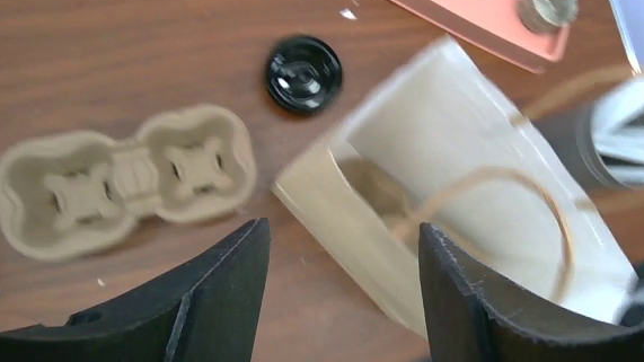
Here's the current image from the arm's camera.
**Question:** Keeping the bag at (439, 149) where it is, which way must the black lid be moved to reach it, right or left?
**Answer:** right

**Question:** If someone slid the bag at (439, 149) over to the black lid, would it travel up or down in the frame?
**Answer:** up

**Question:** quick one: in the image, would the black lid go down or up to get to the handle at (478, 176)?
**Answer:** down

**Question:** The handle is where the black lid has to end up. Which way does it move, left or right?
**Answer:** right

